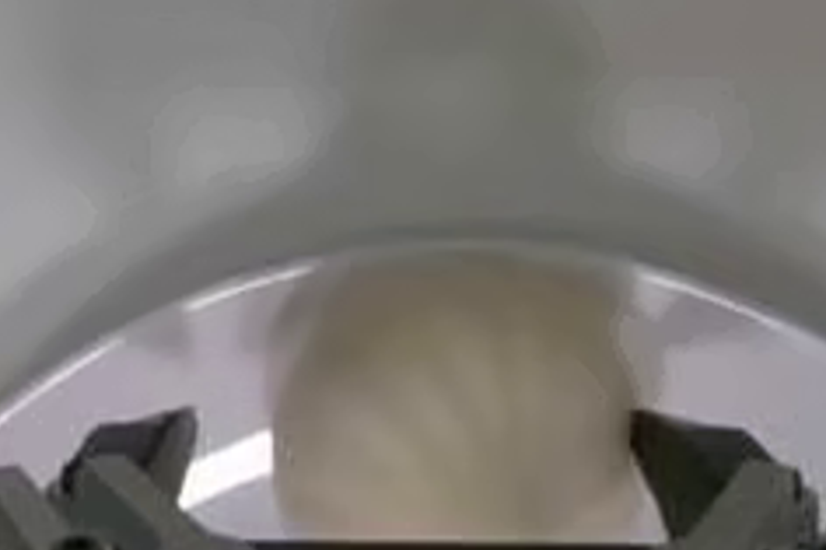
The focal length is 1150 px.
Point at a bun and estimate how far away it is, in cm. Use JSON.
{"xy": [453, 401], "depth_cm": 24.9}
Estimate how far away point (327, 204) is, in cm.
27.4
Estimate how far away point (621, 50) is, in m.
0.28
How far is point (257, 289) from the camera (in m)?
0.25
